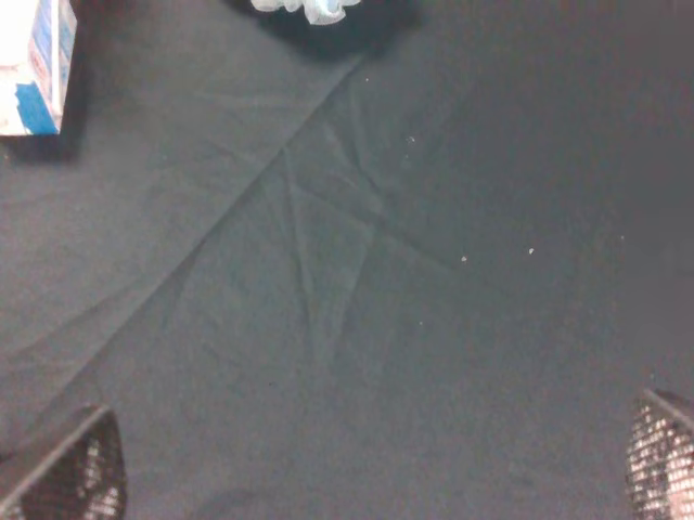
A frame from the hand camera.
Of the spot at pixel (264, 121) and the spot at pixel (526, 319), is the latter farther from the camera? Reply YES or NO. NO.
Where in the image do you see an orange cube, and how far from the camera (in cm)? No orange cube in view, so I can't say.
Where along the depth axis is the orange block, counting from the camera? I can't spot any orange block.
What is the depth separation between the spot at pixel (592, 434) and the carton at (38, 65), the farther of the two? 5.8 cm.
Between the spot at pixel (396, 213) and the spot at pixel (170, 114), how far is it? 16.5 cm.
